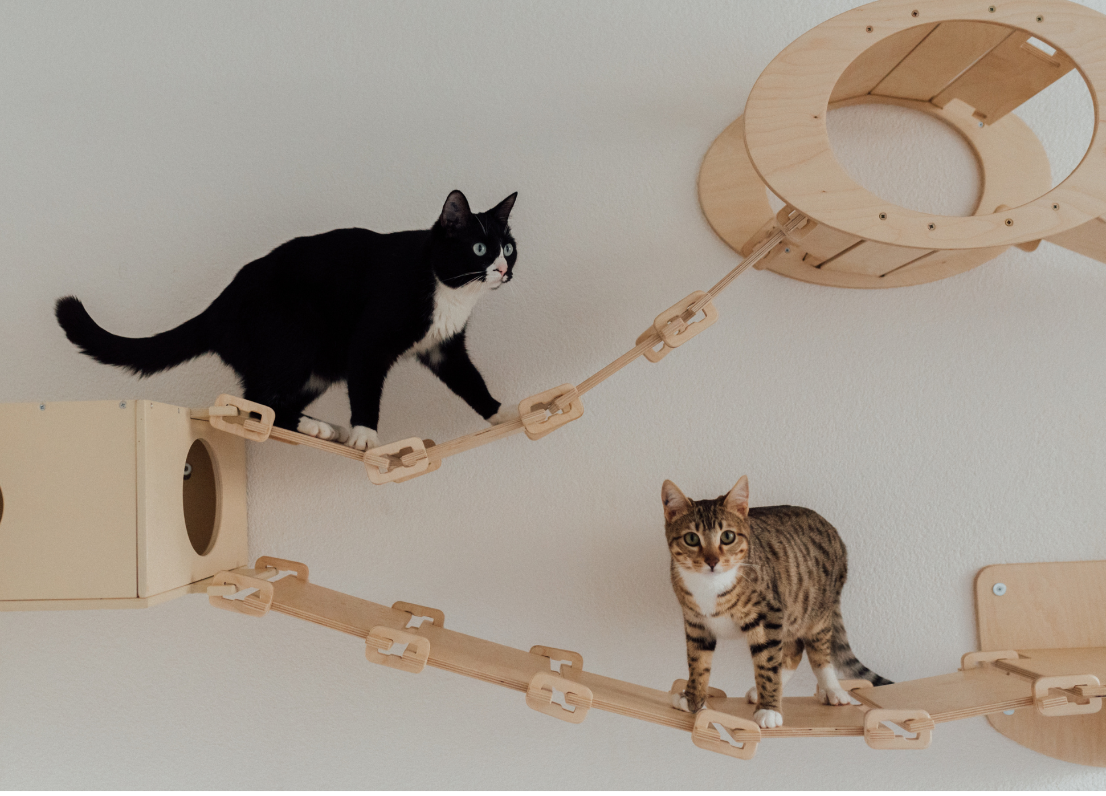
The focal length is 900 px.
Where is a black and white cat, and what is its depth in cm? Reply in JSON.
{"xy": [337, 317], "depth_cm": 124.9}
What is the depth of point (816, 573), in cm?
126.3
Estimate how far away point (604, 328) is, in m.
1.426
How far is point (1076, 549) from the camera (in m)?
1.403
